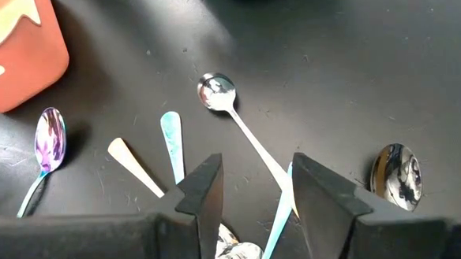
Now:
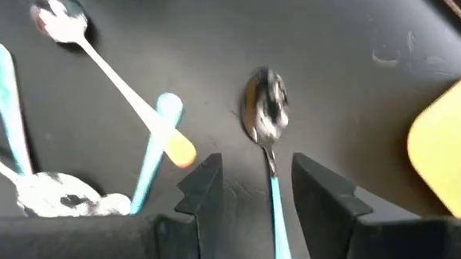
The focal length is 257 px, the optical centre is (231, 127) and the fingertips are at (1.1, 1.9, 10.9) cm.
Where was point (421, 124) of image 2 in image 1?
out of view
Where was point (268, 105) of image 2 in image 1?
[400, 182]
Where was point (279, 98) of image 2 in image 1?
[411, 178]
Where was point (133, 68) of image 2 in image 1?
[271, 133]
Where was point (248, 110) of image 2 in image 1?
[376, 183]
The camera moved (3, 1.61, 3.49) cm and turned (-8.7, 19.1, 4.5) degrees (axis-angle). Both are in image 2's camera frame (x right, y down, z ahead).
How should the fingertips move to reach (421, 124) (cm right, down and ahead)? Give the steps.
In image 1: out of view, so can't triangulate
Estimated depth ~ 17.7 cm
Right of the camera ~ 13.3 cm
Down from the camera ~ -0.2 cm
From the fingertips = (right, down, depth) - fingertips = (13.3, -0.2, 17.7) - (1.1, 1.9, 10.9) = (12.2, -2.1, 6.8) cm
Would the fingertips close on that exact spot? no
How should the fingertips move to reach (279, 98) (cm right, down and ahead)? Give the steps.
In image 1: (411, 178)
Lens distortion: small, but the point shifts too little to triangulate reliably
Estimated depth ~ 18.9 cm
Right of the camera = (x - centre x) * depth / focal length = (279 - 231) * 18.9 / 257 = 3.5 cm
Down from the camera = (y - centre y) * depth / focal length = (98 - 127) * 18.9 / 257 = -2.1 cm
From the fingertips = (right, down, depth) - fingertips = (3.5, -2.1, 18.9) - (1.1, 1.9, 10.9) = (2.4, -4.0, 8.0) cm
Would the fingertips close on that exact spot? no
